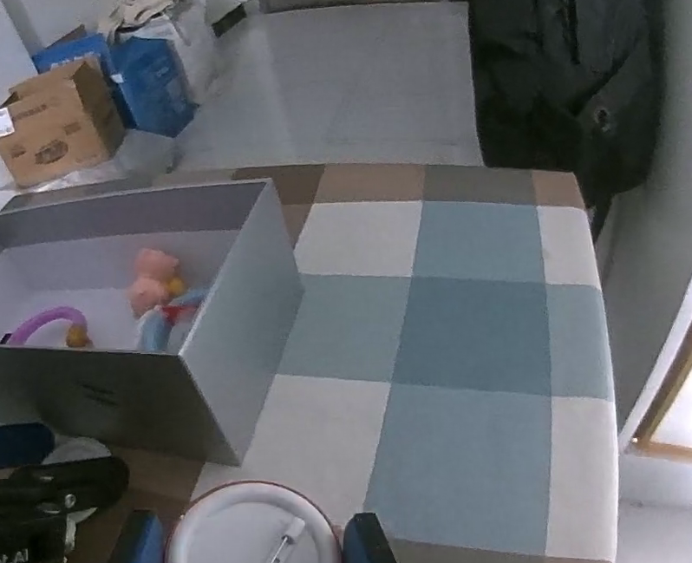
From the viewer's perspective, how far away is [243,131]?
139.4cm

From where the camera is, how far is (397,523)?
16.3cm

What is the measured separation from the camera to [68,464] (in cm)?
16.0

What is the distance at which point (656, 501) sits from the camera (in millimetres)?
537

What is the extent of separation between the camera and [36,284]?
289mm

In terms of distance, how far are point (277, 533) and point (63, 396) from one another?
11.5 centimetres

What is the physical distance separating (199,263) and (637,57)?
0.37 metres

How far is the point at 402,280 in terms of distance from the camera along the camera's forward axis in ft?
0.82

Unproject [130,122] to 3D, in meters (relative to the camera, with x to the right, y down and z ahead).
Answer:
(-0.536, -0.434, 1.275)

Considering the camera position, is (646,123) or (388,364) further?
(646,123)

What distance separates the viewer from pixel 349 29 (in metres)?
1.97

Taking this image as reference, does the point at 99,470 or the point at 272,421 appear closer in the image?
the point at 99,470

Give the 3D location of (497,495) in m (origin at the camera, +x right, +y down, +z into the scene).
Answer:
(0.053, 0.069, 0.166)

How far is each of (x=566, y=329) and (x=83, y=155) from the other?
3.774ft

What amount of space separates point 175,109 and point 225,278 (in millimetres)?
1402

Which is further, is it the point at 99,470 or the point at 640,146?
the point at 640,146

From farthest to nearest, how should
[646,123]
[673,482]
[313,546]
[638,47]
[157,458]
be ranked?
[673,482] → [646,123] → [638,47] → [157,458] → [313,546]

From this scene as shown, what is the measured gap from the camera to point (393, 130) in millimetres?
1276

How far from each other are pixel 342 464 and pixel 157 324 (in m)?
0.11

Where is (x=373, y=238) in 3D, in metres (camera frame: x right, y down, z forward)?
(0.014, -0.022, 0.279)

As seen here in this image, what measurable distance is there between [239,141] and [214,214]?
1182 millimetres

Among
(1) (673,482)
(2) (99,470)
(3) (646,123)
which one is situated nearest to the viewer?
(2) (99,470)

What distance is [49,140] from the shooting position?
105.2 cm
